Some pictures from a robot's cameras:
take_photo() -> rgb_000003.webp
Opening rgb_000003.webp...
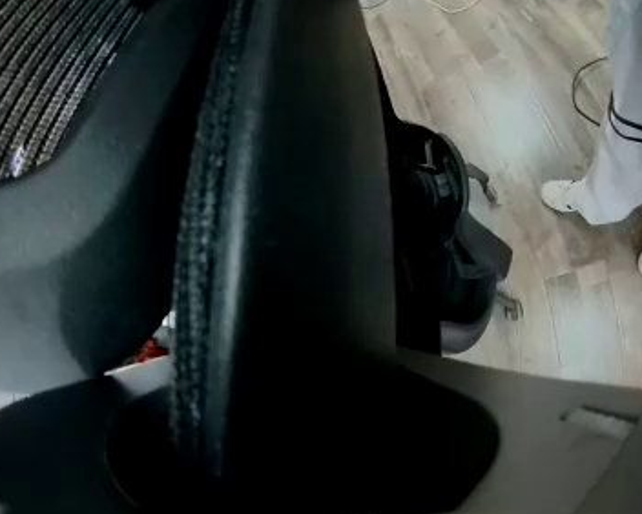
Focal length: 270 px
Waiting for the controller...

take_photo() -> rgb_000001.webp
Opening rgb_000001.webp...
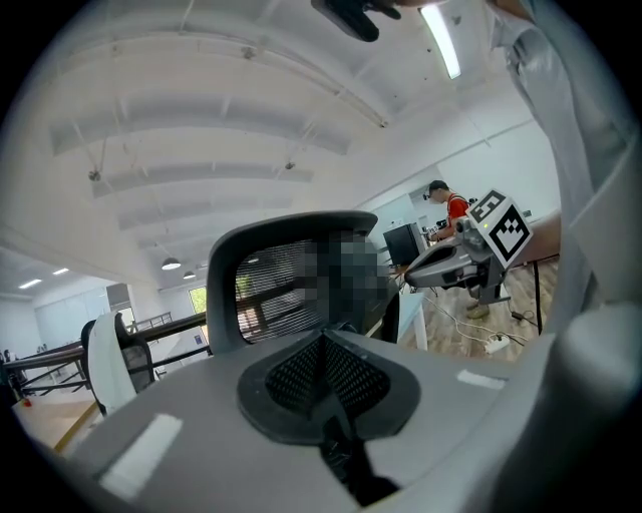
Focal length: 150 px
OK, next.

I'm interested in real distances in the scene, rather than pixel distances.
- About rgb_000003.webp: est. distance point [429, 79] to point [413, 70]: 114 millimeters
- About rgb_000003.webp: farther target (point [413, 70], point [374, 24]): Point [374, 24]
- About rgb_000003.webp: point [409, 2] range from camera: 1091 millimeters
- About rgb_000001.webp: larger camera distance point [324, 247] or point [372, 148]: Point [372, 148]
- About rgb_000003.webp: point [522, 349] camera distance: 768 millimeters
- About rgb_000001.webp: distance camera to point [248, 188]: 3780 millimeters
